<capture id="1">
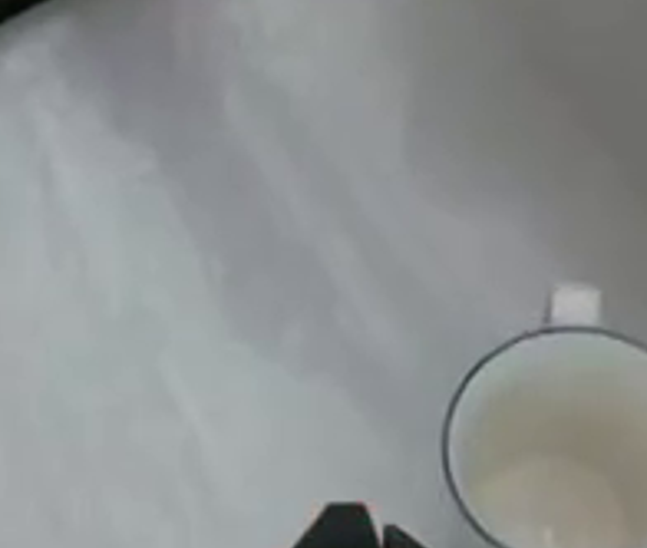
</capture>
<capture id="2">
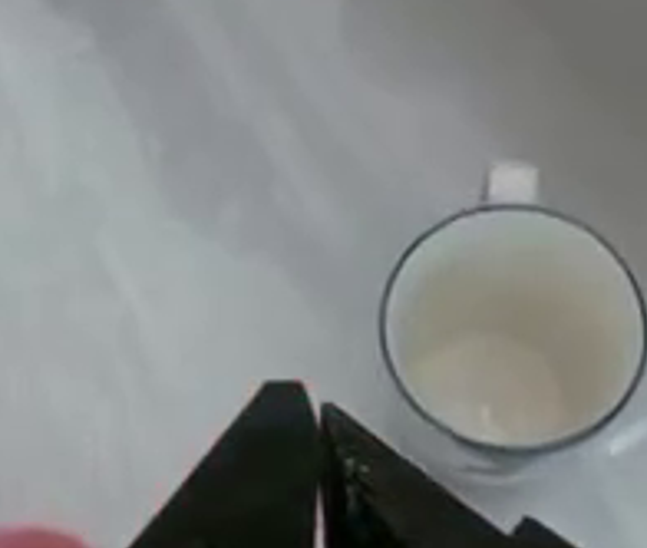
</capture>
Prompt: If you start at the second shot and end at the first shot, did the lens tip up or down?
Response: up

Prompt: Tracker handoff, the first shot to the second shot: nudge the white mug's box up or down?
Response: up

